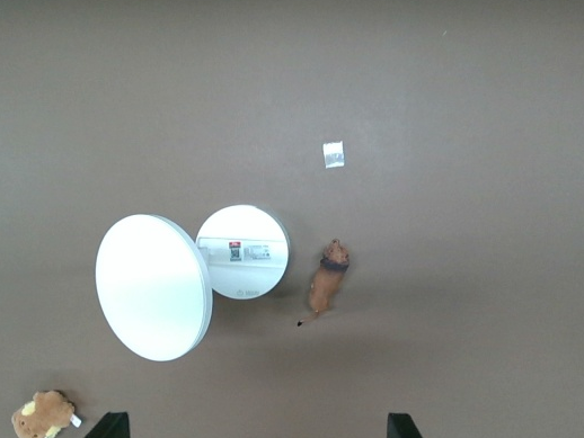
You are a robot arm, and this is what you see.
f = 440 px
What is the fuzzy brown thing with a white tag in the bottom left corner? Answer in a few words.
A plush toy

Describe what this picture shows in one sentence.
On a plain brownish-grey surface there are two joined white discs, a small lion figure, a brown plush toy and a small silvery rectangle, with dark gripper tips at the bottom edge.

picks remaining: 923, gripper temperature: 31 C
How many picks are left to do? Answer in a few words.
923 picks

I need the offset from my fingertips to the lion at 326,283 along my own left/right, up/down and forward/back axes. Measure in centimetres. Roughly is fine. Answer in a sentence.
The arm brings its fingertips to the lion at 326,283 by translating the gripper 6 cm to the right, 0 cm up and 35 cm forward.

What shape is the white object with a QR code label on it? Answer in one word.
Round

